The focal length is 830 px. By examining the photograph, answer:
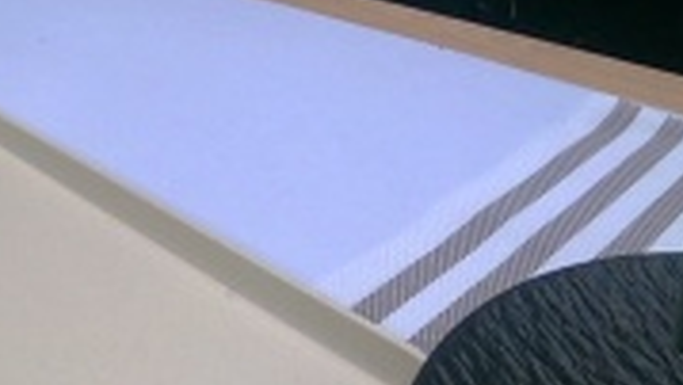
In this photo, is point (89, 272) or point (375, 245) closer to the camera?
point (89, 272)

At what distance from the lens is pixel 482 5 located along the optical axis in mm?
1797

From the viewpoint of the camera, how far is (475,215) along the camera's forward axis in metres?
0.335

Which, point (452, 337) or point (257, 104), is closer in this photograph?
point (452, 337)

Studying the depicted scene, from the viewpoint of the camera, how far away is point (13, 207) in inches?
12.58

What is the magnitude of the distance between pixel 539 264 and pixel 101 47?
0.975ft

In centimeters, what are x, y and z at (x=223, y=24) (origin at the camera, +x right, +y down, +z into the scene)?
(-7.6, -10.7, 52.0)

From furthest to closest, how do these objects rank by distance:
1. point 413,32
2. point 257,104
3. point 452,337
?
point 413,32
point 257,104
point 452,337

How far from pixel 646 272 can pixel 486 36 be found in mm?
310

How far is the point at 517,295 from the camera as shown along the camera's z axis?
254 mm

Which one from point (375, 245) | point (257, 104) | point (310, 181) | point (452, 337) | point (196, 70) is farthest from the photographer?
point (196, 70)

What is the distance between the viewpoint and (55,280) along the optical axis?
0.926 feet

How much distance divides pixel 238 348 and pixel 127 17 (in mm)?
332

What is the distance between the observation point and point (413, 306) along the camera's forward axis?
285 millimetres

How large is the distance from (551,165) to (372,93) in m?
0.104

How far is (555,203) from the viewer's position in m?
0.345

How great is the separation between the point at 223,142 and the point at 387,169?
3.02 inches

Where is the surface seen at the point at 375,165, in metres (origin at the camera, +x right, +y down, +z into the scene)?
(0.014, -0.012, 0.367)

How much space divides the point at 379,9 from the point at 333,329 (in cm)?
38.2

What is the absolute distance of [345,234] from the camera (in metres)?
0.322

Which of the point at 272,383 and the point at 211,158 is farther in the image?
the point at 211,158

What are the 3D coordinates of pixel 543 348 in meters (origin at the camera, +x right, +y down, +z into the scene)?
(0.054, 0.043, 0.241)

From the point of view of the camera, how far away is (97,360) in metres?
0.250
